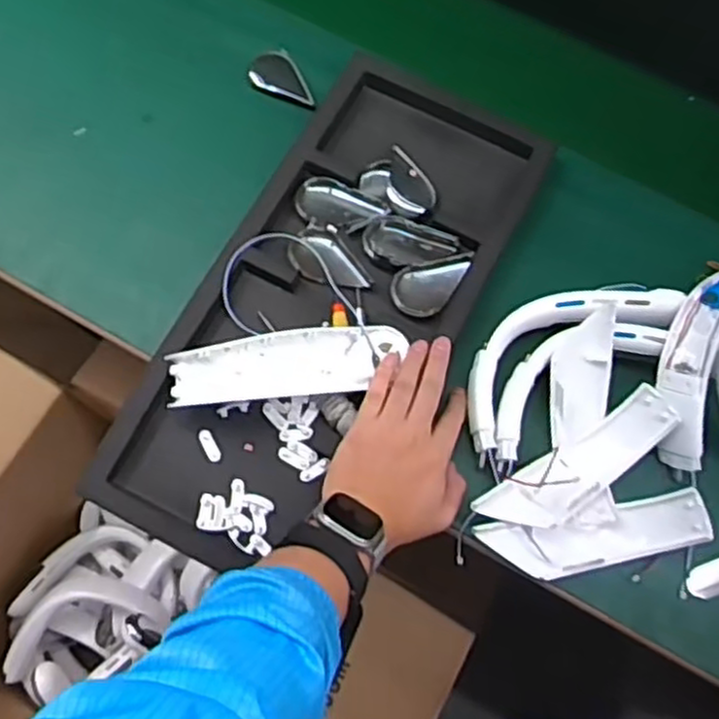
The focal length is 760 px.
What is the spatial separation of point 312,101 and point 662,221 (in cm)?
39.5

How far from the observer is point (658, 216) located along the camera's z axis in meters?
0.819

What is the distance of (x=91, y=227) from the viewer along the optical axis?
2.449ft

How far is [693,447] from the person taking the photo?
0.636m

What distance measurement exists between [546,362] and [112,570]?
0.825 metres

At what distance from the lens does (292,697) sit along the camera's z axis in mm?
389

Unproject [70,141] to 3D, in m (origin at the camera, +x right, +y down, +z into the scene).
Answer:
(-0.291, -0.220, 0.768)

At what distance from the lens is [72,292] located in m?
0.718

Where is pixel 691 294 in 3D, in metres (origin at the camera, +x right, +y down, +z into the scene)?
(0.296, -0.058, 0.665)

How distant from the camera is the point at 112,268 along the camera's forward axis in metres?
0.731

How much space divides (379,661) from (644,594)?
1.227 ft

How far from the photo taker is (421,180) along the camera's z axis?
724mm

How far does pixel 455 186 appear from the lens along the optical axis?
0.730 metres

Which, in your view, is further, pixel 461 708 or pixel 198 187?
pixel 461 708

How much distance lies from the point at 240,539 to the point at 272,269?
0.236 meters

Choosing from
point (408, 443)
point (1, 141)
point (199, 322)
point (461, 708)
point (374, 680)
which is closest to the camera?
point (408, 443)

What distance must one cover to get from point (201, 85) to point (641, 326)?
1.655 feet

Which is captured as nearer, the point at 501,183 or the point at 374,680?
the point at 501,183

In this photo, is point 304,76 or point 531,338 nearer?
point 531,338

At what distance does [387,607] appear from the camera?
2.982ft

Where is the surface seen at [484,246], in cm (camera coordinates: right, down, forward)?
(11.6, -10.5, 69.9)

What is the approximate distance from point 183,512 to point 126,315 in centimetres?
19.5

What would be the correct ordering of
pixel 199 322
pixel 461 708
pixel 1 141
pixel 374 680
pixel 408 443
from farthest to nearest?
pixel 461 708 → pixel 374 680 → pixel 1 141 → pixel 199 322 → pixel 408 443
